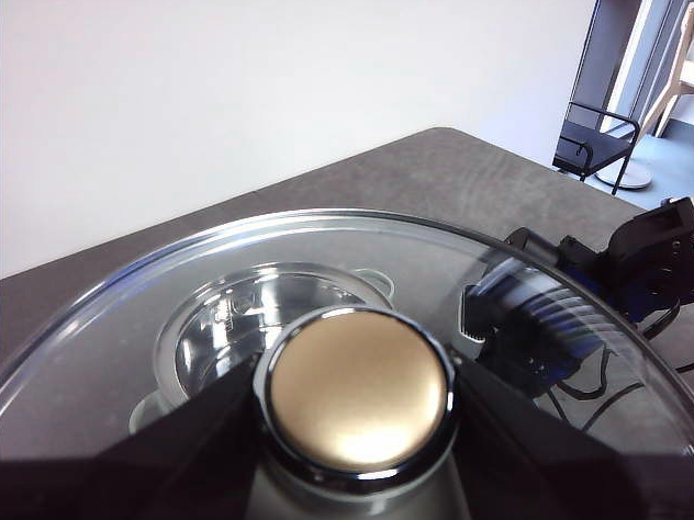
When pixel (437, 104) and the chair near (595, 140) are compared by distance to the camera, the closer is pixel (437, 104).
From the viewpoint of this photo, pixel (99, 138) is 76.3 centimeters away.
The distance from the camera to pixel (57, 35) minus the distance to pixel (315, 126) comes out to -35.8 centimeters.
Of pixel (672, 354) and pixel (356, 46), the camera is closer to pixel (672, 354).
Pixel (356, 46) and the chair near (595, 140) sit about 148.9 centimeters from each other.
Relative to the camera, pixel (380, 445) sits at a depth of 9.0 centimeters.
